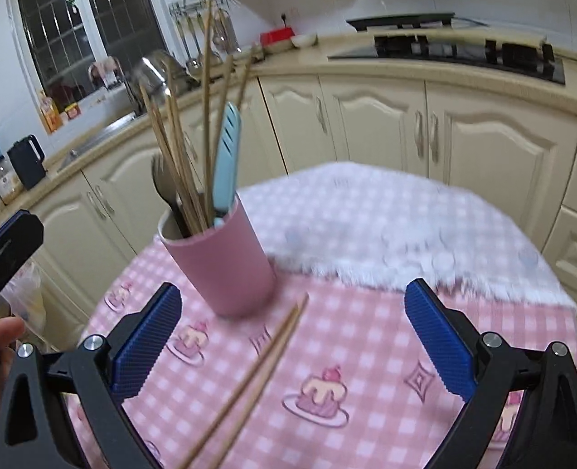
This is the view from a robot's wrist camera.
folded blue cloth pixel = No folded blue cloth in this image.
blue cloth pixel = Blue cloth not visible.
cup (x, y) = [224, 267]
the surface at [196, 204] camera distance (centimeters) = 26.1
